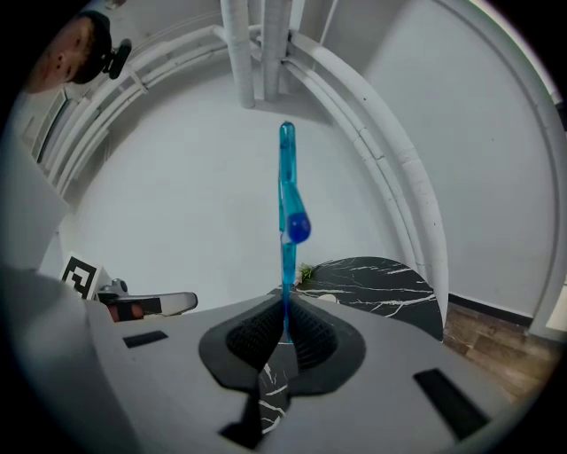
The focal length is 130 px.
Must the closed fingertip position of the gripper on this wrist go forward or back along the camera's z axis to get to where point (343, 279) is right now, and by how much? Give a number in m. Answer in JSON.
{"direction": "forward", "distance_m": 0.414}

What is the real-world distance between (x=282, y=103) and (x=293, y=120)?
9.11 inches

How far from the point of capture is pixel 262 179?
0.864 metres

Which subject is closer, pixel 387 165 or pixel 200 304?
pixel 387 165

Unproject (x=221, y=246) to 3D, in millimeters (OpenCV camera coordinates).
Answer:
(-410, 124, 814)

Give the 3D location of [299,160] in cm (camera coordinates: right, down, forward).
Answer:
(10.3, -46.9, 89.4)

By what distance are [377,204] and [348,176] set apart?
30.9cm

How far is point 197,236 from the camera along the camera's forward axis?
2.634 feet

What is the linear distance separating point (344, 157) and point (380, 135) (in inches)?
19.08

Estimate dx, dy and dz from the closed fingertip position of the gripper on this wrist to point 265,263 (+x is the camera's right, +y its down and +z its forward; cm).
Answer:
(-11.5, 18.2, 72.5)

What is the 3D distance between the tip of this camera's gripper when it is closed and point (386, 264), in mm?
526

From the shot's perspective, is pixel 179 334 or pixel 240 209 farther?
pixel 240 209

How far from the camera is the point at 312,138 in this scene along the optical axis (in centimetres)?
91.7

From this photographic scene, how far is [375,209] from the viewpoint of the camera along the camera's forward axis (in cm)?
92.3

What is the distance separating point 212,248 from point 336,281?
752 mm

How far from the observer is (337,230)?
0.885m

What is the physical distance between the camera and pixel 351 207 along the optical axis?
906 millimetres

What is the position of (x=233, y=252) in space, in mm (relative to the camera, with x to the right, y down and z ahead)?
(-326, 162, 819)

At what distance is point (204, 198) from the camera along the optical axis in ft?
2.696

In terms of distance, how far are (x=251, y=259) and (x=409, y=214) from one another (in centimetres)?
92.2

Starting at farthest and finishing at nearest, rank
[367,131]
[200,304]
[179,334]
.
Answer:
[200,304]
[367,131]
[179,334]

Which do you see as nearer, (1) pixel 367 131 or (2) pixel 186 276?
(1) pixel 367 131

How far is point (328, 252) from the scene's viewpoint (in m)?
0.869

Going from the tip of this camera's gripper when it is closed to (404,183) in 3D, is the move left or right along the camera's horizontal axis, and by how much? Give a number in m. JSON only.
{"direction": "right", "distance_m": 0.559}

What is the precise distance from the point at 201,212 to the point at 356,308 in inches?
38.22

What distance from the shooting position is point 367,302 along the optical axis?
0.333m

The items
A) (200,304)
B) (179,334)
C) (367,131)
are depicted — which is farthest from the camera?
(200,304)
